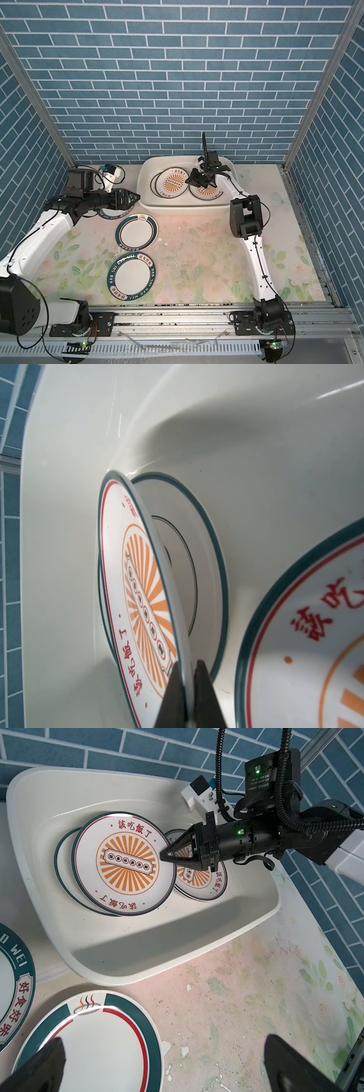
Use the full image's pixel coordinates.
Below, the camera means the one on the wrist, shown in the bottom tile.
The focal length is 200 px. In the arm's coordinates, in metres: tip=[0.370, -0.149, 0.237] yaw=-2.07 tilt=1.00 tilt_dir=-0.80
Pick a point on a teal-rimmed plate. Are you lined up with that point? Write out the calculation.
Teal-rimmed plate: pixel (100, 1042)
Where the gripper would land, going straight down: (91, 1041)
Offset right in the image ≈ 0.013 m
Offset up in the image ≈ 0.000 m
Image right, in the arm's axes = (cos(yaw), sin(yaw)) = (cos(-2.07), sin(-2.07)) = (-0.479, -0.878)
Image up, in the arm's axes = (-sin(yaw), cos(yaw)) = (0.878, -0.479)
Move = offset right × image right + offset up × image up = 0.013 × (-0.479, -0.878) + 0.000 × (0.878, -0.479) = (-0.006, -0.011) m
Goal = tip + move = (0.370, -0.149) + (-0.006, -0.011) = (0.364, -0.160) m
Length of the move = √((-0.006)² + (-0.011)²) = 0.013 m
Lined up (within 0.02 m)? 0.013 < 0.02, so yes
